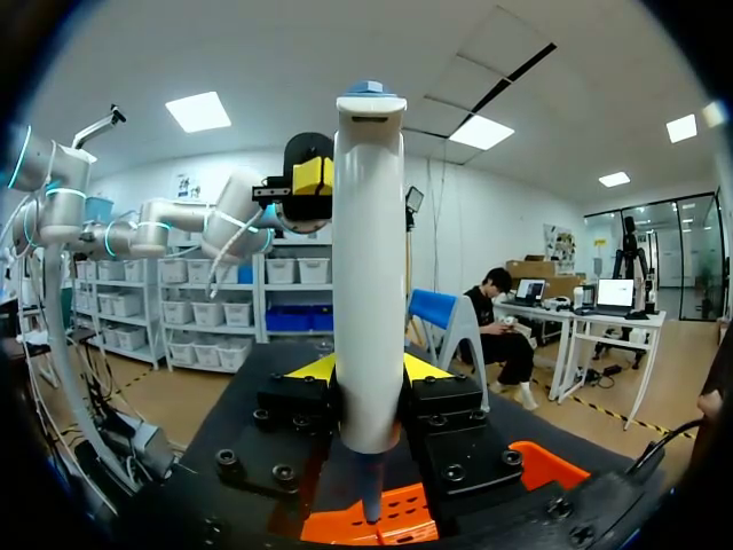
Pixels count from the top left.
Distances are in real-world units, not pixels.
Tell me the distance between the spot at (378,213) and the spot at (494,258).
3.68 m

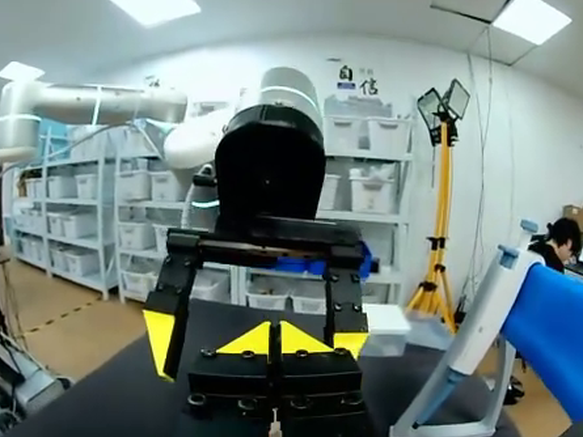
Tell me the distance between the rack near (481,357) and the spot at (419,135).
2.31 m

